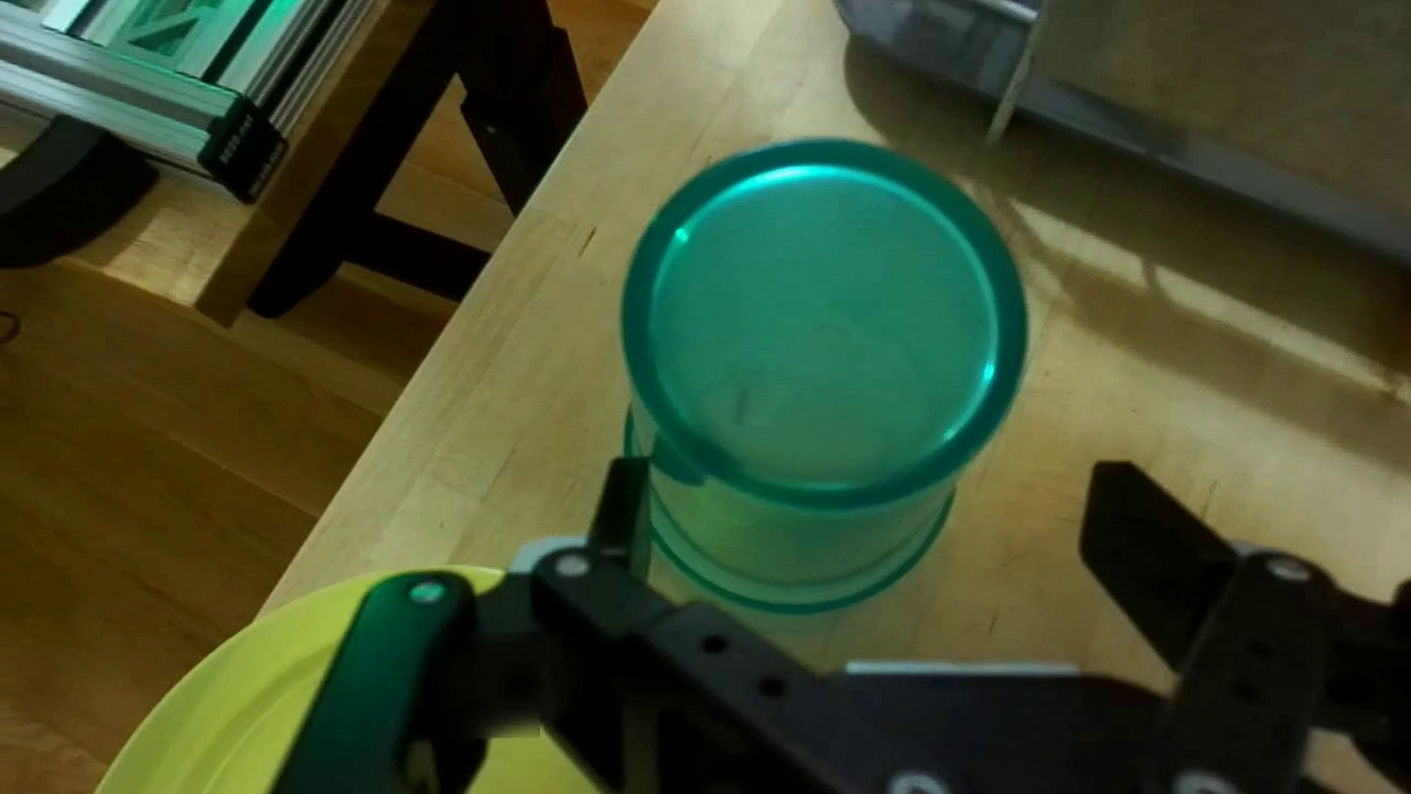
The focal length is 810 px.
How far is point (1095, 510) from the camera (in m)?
0.15
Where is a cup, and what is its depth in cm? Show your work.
Pixel: (810, 453)
Opposite edges: (631, 381), (1021, 369)
Size in pixels = √((1021 − 631)² + (381 − 369)²) = 390 px
Physical size ≈ 7.5 cm
Depth = focal length × physical size ÷ size in pixels = 810 × 7.5 ÷ 390 = 15.6 cm
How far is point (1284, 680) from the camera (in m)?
0.09
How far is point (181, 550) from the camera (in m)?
1.18
